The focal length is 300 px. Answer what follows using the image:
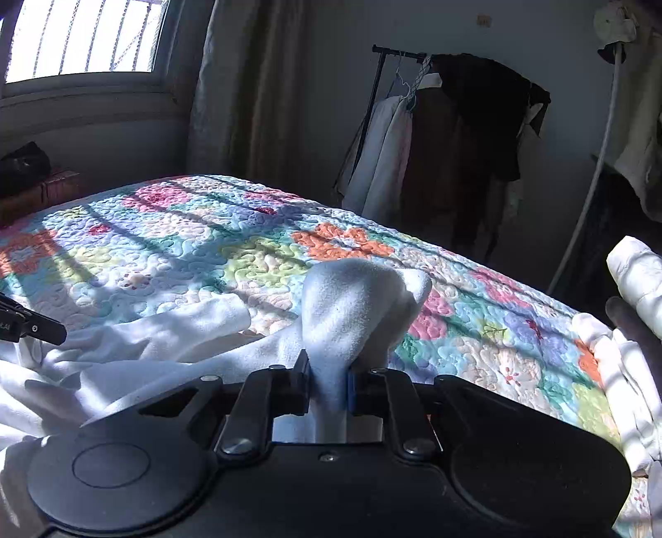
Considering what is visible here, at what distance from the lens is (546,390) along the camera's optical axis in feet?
1.04

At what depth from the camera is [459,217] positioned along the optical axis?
0.86 metres

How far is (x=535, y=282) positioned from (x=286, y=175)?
106.0 cm

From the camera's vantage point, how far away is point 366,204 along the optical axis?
90.8 centimetres

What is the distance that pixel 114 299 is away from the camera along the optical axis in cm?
30.5

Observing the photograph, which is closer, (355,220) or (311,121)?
(355,220)

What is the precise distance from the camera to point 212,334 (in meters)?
0.24

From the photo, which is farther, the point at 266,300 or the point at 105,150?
the point at 105,150

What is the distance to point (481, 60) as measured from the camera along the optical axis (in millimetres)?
650

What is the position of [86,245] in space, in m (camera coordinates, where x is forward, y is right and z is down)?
(0.386, -0.389, -0.070)

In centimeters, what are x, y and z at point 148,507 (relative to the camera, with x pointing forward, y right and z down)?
(3.5, -3.0, 3.7)

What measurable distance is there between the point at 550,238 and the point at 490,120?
17.04 inches

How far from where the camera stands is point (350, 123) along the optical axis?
1.07 metres

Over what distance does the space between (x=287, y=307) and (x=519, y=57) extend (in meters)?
1.29

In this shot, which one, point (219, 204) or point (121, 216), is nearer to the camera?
point (121, 216)

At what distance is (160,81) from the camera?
0.86 meters

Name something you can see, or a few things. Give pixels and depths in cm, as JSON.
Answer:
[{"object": "rack", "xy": [378, 77], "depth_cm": 82.9}]

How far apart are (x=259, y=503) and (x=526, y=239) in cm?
107.1
